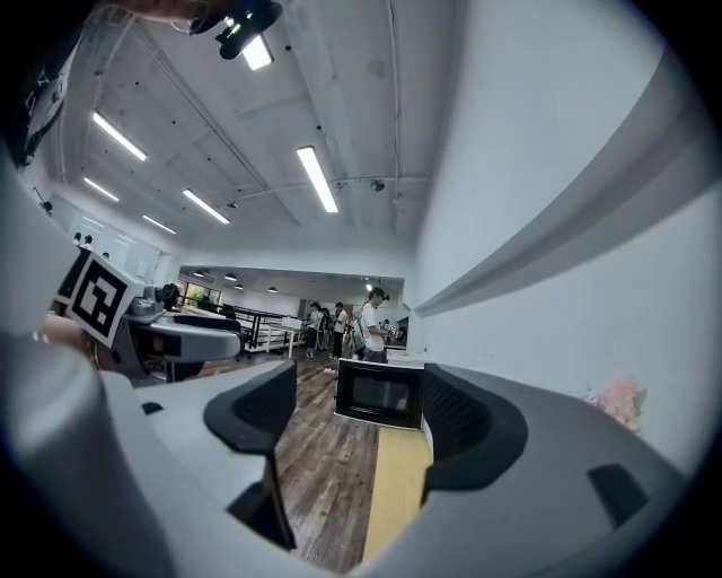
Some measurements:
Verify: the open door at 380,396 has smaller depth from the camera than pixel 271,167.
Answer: Yes
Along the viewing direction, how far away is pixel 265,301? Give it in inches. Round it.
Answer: 185 in
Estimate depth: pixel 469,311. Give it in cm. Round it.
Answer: 115 cm
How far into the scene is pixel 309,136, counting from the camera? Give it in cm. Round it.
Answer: 186 cm
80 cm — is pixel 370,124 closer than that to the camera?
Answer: No
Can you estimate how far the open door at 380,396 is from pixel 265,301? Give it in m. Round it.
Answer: 5.02 m
